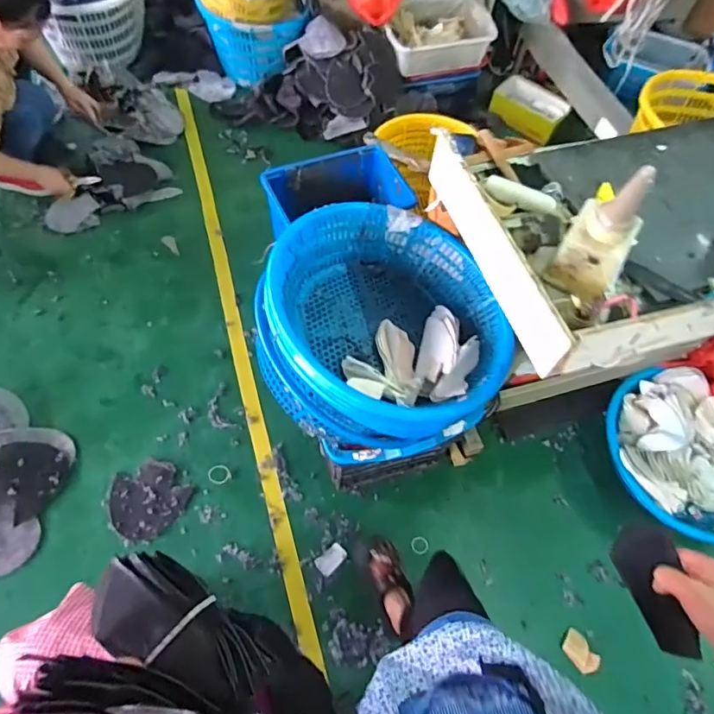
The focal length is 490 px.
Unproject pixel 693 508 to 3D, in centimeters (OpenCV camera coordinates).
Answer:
(92.1, 41.3, 134.0)

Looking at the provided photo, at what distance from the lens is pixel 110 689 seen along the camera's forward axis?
1.068ft

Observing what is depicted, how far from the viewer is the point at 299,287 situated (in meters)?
1.08

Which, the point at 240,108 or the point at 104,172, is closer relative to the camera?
the point at 104,172

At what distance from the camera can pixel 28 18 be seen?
4.222ft

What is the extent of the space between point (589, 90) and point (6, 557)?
249.6 cm

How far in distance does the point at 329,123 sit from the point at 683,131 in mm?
1281

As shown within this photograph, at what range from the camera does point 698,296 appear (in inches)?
34.17

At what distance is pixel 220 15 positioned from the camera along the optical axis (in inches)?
73.93

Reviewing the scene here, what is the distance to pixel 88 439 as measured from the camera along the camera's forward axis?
4.554 feet

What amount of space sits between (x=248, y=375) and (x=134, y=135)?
1035 millimetres

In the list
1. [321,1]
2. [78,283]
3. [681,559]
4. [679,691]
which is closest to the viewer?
[681,559]

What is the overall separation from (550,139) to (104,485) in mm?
2122

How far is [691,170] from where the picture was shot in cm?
100.1

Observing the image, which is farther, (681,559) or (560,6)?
(560,6)

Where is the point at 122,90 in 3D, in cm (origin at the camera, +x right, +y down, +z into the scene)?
(-88.2, -100.3, 186.5)

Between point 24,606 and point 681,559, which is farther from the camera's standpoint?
point 24,606

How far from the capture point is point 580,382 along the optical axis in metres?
1.46

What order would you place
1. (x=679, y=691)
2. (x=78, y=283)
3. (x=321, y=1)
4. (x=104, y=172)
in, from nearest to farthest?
(x=679, y=691), (x=78, y=283), (x=104, y=172), (x=321, y=1)

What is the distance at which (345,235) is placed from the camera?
3.712 feet

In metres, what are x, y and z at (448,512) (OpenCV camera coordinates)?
(0.253, 0.429, 1.361)

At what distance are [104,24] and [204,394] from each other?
59.80 inches

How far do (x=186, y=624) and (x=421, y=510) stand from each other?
41.55 inches
